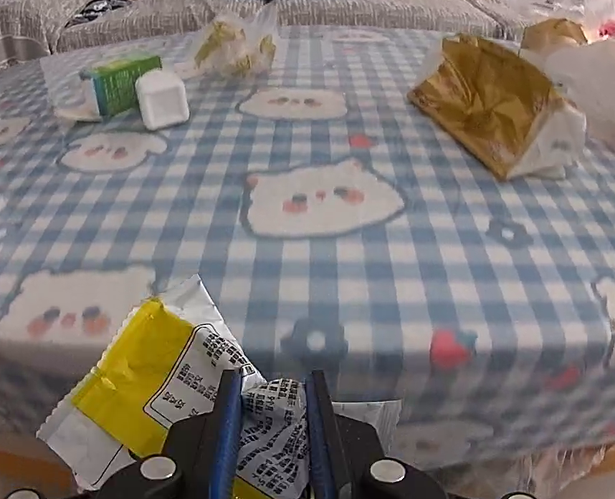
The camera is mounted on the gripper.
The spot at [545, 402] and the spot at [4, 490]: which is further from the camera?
The spot at [4, 490].
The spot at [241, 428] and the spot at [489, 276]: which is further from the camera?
The spot at [489, 276].
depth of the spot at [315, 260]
238 mm.
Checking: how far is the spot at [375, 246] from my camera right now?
247 mm.
